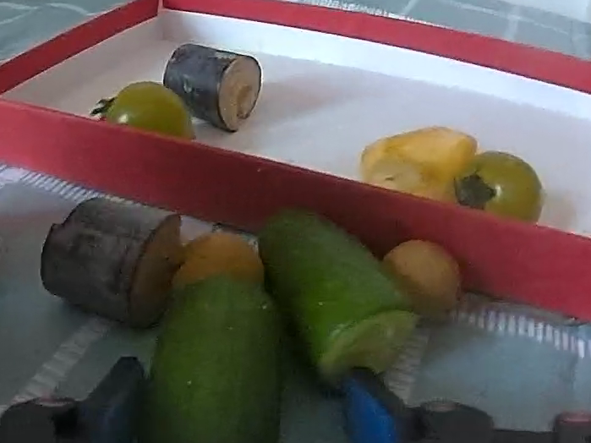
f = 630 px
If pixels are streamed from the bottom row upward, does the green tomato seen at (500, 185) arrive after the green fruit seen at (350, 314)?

yes

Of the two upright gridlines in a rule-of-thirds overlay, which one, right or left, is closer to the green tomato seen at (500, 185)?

right

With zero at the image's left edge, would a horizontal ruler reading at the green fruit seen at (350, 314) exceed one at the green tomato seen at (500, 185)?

no

